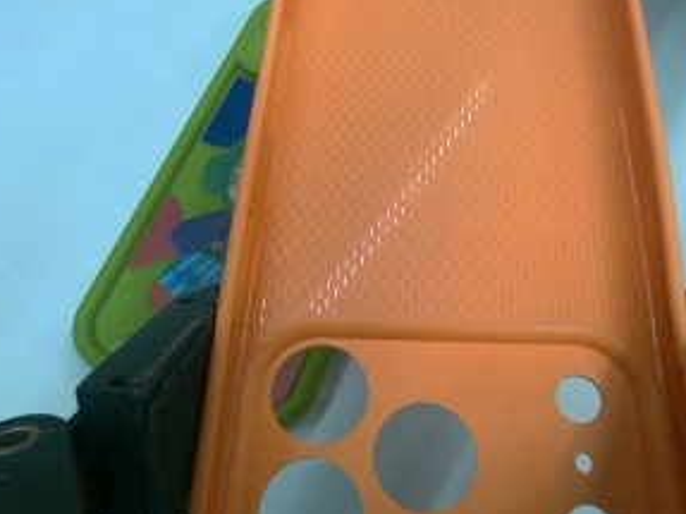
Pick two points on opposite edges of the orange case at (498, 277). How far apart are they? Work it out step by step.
Physical span ≈ 7.1 cm
Edges: (226, 279), (683, 277)
Span in the image = √((683 − 226)² + (279 − 277)²) = 457 px
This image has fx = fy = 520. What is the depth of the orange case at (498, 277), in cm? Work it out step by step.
Distance = focal length × physical span ÷ span in the image = 520 × 7.1 ÷ 457 = 8.1 cm
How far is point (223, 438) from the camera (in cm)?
7.4
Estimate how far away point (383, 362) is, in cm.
8.2
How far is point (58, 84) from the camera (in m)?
0.198
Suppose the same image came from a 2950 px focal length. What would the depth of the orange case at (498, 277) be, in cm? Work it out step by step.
Distance = focal length × physical span ÷ span in the image = 2950 × 7.1 ÷ 457 = 45.8 cm
